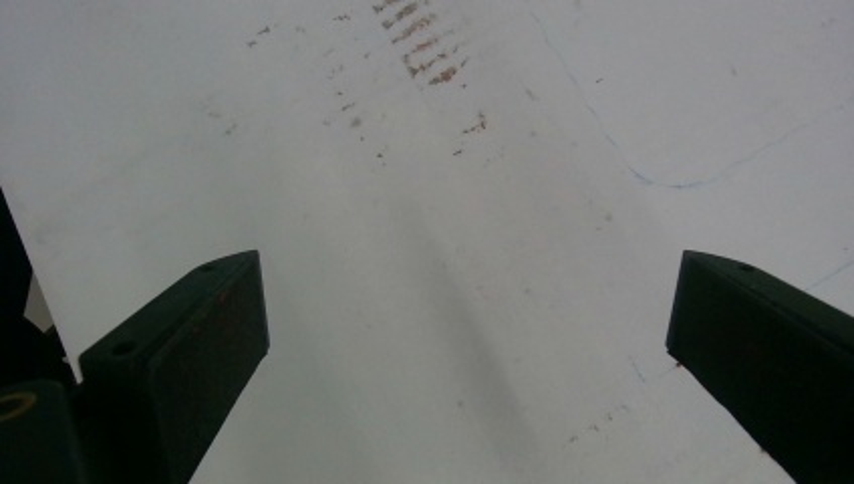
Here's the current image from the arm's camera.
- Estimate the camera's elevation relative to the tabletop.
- 220 mm
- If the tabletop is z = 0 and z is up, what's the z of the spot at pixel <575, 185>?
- 0 mm
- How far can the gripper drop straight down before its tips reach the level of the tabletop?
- 108 mm
